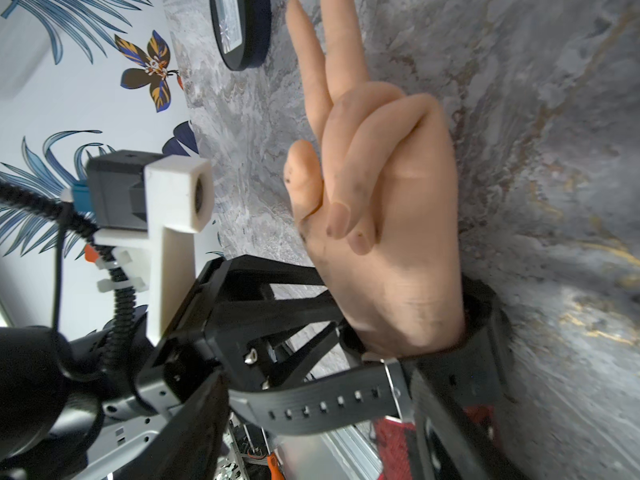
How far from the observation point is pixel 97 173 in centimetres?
13.0

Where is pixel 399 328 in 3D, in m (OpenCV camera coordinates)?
(0.032, 0.033, 0.109)

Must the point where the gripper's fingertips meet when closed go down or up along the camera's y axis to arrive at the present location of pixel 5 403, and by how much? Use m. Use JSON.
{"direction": "down", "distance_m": 0.023}

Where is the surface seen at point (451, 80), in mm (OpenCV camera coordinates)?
(55, -63, 111)

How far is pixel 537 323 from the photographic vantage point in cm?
11.0

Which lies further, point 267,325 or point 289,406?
point 267,325

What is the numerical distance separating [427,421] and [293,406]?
5.2 centimetres

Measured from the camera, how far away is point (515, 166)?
3.98 inches

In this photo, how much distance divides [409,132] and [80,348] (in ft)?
0.70

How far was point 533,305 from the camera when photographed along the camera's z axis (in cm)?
11.0

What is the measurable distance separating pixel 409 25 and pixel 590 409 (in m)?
0.16

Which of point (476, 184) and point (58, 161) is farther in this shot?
point (58, 161)

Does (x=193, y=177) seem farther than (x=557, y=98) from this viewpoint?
Yes

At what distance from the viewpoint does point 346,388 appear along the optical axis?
0.10m

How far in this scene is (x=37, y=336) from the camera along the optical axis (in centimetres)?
14.6

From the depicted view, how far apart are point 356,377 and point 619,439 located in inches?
3.83

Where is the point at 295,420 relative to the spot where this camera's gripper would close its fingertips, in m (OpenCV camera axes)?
(-0.011, 0.019, 0.013)

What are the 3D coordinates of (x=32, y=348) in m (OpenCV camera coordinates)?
(-0.150, 0.053, 0.141)

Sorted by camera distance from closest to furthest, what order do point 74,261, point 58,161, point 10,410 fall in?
point 10,410, point 58,161, point 74,261

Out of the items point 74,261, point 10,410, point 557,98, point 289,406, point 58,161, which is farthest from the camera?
point 74,261

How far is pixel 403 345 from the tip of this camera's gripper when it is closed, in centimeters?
3.7

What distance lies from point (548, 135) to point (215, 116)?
401 millimetres

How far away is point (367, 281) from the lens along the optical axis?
0.368ft

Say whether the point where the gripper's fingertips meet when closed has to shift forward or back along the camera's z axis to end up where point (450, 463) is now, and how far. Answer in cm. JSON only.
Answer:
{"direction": "back", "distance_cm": 2.1}

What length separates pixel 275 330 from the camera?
0.494 ft

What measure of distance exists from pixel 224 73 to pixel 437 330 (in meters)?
0.34

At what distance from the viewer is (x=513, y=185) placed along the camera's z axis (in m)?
0.10
